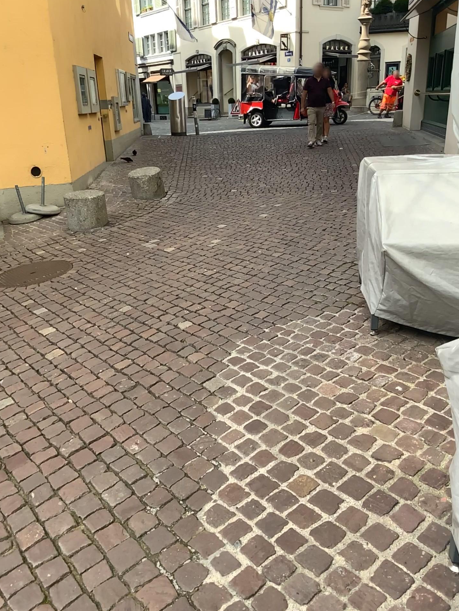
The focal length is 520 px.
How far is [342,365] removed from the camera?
2773mm

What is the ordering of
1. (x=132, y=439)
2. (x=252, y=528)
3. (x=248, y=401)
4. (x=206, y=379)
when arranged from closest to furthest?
(x=252, y=528) < (x=132, y=439) < (x=248, y=401) < (x=206, y=379)

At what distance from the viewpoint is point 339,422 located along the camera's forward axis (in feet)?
7.61

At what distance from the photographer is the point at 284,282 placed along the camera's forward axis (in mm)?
3979

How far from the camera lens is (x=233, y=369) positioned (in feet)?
9.40

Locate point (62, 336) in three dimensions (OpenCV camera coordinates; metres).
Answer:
(-1.15, 0.21, 3.56)

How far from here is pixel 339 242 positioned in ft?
15.4

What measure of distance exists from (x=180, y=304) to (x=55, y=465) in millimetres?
1752

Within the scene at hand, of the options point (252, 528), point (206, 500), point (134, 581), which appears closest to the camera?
point (134, 581)

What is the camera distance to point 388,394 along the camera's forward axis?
247 cm

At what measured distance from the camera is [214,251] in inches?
193

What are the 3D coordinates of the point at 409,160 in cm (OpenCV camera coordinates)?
(102, -82, 290)

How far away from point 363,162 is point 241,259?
191 cm

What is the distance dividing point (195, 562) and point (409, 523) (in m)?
0.74

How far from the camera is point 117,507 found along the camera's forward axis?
200cm

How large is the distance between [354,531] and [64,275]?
3.76m

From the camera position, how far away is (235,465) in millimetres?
2137

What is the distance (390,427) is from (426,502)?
1.41 ft

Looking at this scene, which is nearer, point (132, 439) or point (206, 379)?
point (132, 439)

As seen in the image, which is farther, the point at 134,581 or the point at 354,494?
the point at 354,494

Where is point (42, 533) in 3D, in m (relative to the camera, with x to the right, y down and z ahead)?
(-0.69, 0.85, 1.92)

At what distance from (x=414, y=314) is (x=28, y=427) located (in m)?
2.12
